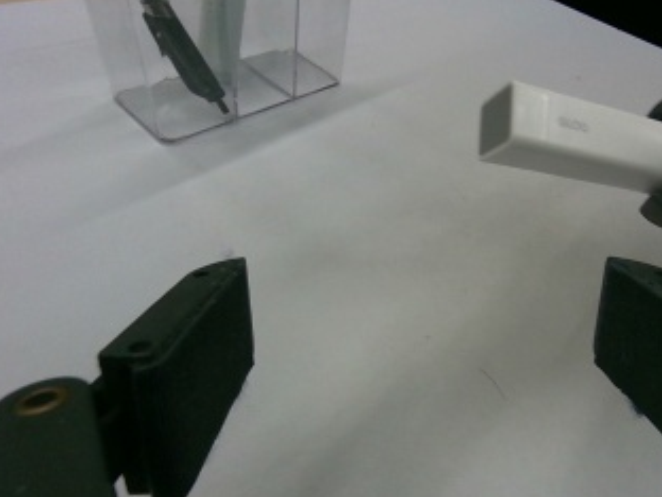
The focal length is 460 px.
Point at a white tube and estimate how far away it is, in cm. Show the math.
Location: (603, 136)
Edge pixels: (604, 183), (620, 111)
Size in the image = sqrt((620 - 604)^2 + (183 - 111)^2) = 74 px
True size ≈ 2.3 cm
Depth = focal length * true size / size in the image = 460 * 2.3 / 74 = 14.3 cm
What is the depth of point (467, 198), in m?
0.25
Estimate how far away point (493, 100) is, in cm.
14.3
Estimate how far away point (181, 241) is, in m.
0.20
